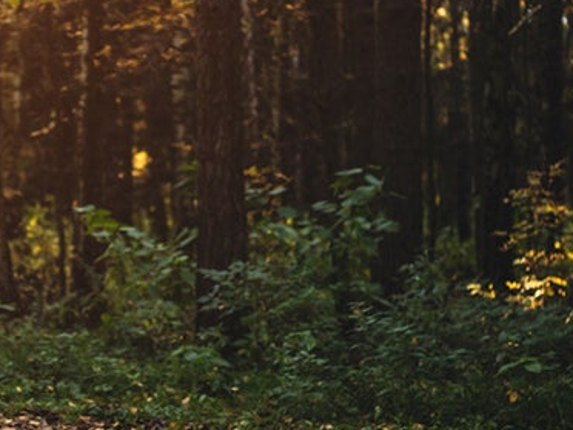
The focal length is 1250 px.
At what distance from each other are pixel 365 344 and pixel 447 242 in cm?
1216

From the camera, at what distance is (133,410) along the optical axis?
9.66 metres

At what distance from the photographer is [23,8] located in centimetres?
1903

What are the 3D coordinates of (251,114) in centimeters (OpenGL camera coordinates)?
(-68, 190, -2370)

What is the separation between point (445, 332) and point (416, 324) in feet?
0.87

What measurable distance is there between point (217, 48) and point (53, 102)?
11.4 metres

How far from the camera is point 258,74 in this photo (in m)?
24.1

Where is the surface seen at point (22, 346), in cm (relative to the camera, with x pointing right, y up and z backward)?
(-268, -133, -1247)

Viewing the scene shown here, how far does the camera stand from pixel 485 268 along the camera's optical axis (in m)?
15.9

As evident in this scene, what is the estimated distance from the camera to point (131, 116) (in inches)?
983

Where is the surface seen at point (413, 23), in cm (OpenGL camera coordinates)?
(129, 198, -1313)

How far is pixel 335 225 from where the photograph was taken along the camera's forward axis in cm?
1292

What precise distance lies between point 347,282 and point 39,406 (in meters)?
3.49

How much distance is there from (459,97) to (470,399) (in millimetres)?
33552

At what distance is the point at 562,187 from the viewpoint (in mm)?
19732

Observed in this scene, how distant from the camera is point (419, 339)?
1073 centimetres

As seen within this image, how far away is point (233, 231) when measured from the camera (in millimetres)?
12149
